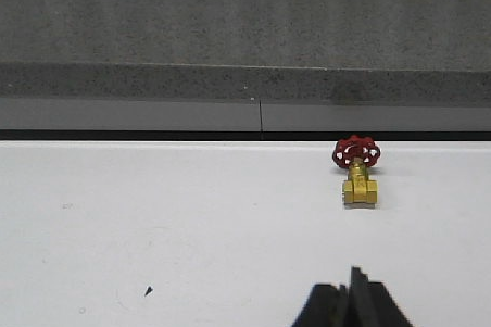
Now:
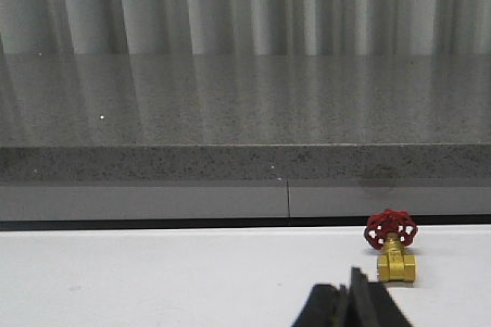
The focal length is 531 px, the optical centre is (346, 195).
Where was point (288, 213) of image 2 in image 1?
[260, 127]
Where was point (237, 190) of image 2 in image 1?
[211, 107]
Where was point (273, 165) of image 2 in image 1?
[245, 86]
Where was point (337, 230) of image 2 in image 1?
[307, 146]
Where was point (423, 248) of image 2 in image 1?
[384, 167]
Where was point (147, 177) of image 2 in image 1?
[122, 94]
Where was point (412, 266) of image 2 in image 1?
[374, 191]
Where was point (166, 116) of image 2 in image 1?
[133, 21]
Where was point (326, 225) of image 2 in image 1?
[296, 139]
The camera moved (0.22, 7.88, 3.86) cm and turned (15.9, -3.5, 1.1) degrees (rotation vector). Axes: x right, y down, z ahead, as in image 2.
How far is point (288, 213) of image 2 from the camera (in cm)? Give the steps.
Same point in image 1: (260, 127)
Lens distortion: small
Without the rotation = (260, 127) rotated by (-15.9, 3.5, -1.1) degrees = (293, 277)
Shift in y = 277 − 213 = 64 px
Pixels from centre = 277 − 195 = 82 px
Depth = (focal length × move down − pixels from centre × move ahead) ÷ shift = (531 × 7.88 − 82 × 3.86) ÷ 64 = (4184.28 − 316.52) ÷ 64 = 3867.76 ÷ 64 = 60.4 cm
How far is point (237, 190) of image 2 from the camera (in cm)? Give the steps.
Same point in image 1: (211, 107)
Lens distortion: small
Without the rotation = (211, 107) rotated by (-15.9, 3.5, -1.1) degrees = (246, 258)
Shift in y = 258 − 190 = 68 px
Pixels from centre = 258 − 195 = 63 px
Depth = (focal length × move down − pixels from centre × move ahead) ÷ shift = (531 × 7.88 − 63 × 3.86) ÷ 68 = (4184.28 − 243.18) ÷ 68 = 3941.1 ÷ 68 = 58.0 cm
